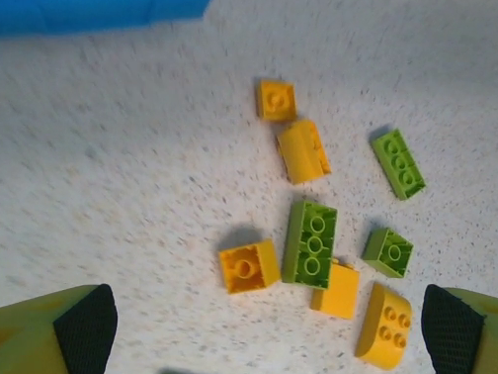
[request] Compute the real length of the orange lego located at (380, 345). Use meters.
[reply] 0.058m
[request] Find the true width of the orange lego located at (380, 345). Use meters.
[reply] 0.037m
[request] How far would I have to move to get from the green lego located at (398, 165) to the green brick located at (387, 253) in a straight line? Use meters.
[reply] 0.092m
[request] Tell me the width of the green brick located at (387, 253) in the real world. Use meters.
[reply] 0.039m
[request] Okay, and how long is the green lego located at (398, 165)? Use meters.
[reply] 0.062m
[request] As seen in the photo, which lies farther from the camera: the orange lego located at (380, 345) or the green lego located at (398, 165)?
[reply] The green lego
